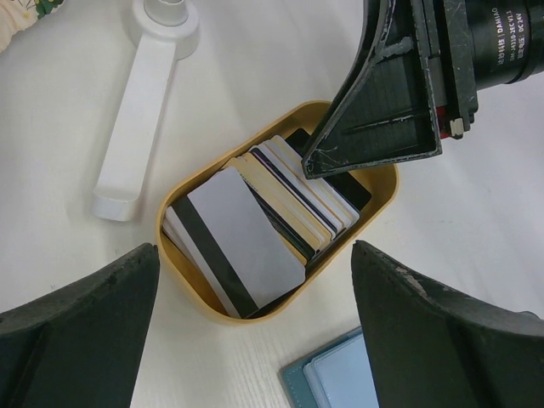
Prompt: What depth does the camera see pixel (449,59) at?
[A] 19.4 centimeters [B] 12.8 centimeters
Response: A

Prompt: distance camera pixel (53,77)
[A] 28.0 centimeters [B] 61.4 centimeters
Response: A

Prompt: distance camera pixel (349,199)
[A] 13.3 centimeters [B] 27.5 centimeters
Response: B

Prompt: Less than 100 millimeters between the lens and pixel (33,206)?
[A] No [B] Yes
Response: A

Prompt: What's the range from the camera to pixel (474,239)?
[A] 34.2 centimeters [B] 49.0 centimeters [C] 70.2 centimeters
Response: A

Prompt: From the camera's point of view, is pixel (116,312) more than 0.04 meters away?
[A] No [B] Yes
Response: B

